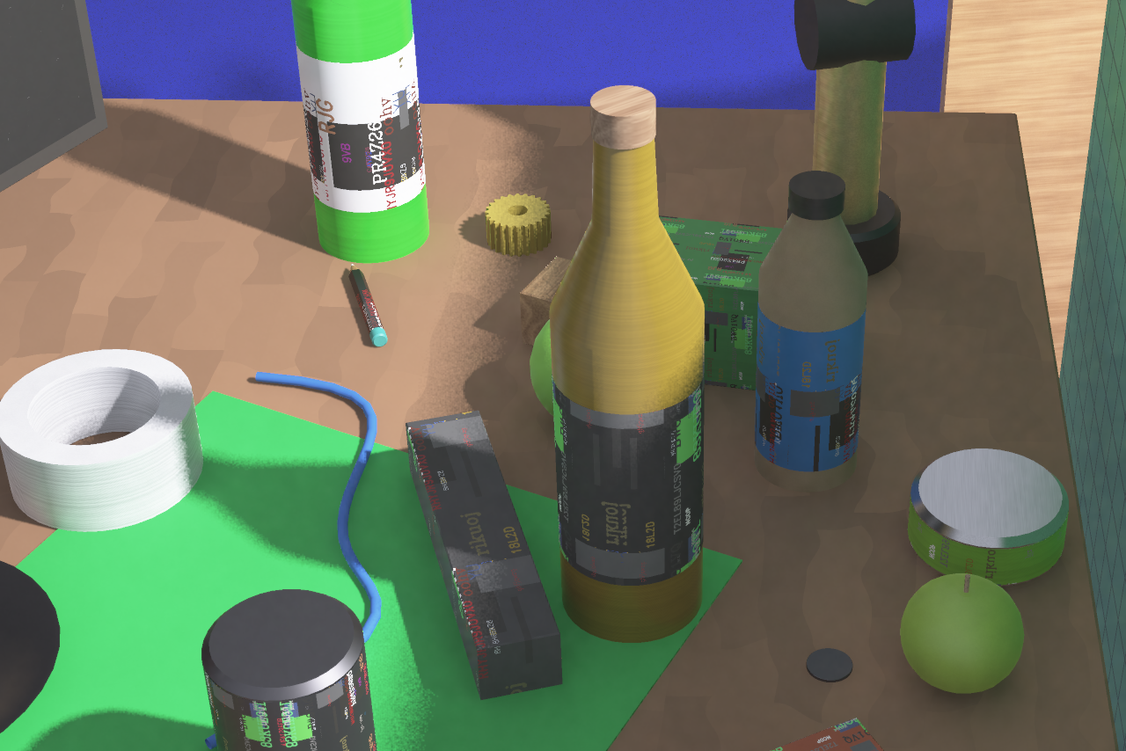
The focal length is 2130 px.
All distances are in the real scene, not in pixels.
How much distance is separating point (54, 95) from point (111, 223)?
0.181 m

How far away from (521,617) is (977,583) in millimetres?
231

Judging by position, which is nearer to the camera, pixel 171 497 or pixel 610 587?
pixel 610 587

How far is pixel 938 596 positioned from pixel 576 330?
22.8 centimetres

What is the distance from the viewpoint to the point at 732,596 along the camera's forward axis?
1.148m

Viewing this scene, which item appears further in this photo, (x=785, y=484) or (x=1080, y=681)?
(x=785, y=484)

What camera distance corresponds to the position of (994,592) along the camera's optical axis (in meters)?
1.064

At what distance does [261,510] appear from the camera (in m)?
1.219

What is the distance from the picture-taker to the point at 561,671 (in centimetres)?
108.9

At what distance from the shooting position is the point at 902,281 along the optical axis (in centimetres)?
139.2

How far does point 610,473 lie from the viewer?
105.4 cm

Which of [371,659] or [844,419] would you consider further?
[844,419]

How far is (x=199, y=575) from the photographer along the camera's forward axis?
3.853 ft

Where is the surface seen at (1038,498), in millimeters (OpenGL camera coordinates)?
(257, -66, -1152)

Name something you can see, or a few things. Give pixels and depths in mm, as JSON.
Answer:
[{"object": "gear", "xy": [518, 224], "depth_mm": 1422}]

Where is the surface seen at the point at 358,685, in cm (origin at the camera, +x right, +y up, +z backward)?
(-9.3, -14.1, -96.9)

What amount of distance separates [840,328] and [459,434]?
225 mm

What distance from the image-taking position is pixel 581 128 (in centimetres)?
157.3
